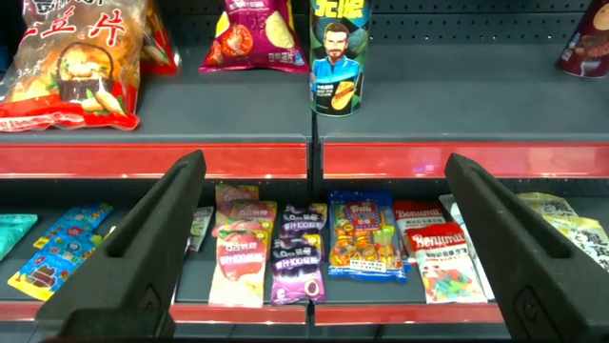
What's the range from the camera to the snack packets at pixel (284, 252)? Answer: 27 in
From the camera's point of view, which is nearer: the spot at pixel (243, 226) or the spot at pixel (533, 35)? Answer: the spot at pixel (533, 35)
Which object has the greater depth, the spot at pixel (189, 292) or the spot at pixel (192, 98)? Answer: the spot at pixel (189, 292)
